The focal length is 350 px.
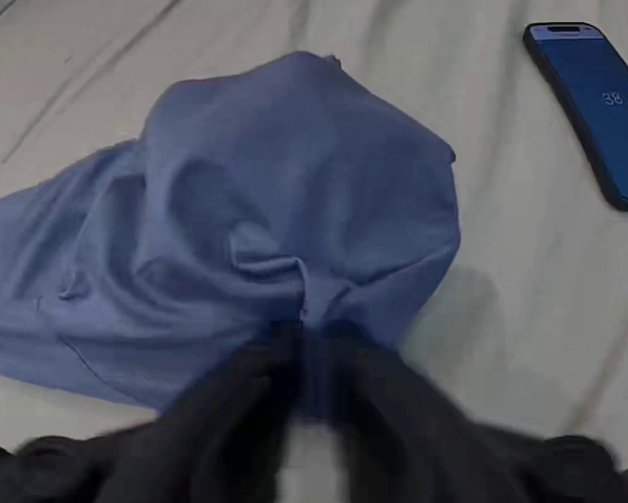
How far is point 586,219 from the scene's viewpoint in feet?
0.471

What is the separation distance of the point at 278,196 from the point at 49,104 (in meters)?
0.366

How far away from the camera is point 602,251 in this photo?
0.137 metres

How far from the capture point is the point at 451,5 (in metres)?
0.214

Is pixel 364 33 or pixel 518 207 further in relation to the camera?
pixel 364 33

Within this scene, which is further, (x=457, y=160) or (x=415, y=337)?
(x=457, y=160)

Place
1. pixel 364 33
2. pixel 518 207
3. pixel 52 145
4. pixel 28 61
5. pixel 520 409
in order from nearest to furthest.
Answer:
pixel 520 409 < pixel 518 207 < pixel 364 33 < pixel 52 145 < pixel 28 61

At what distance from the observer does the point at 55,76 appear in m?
0.317

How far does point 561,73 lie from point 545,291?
14.1 centimetres

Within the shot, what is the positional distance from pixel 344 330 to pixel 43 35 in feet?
2.340

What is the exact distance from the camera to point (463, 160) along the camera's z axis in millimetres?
170

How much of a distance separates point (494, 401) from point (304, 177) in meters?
0.123

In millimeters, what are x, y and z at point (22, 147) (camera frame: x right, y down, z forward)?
(-312, -93, 272)

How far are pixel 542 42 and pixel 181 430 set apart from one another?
0.911ft

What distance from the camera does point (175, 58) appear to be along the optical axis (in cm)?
25.9

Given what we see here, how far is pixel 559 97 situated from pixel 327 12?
193 millimetres

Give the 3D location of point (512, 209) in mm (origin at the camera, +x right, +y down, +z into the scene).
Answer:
(100, -17, 156)

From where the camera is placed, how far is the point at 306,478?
137 millimetres

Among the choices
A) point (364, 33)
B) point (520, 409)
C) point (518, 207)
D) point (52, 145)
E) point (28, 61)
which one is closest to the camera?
point (520, 409)

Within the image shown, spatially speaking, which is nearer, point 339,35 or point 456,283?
point 456,283

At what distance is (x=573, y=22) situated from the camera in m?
0.174

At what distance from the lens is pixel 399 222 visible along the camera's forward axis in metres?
0.120

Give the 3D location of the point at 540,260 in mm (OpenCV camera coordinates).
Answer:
(108, 9, 145)
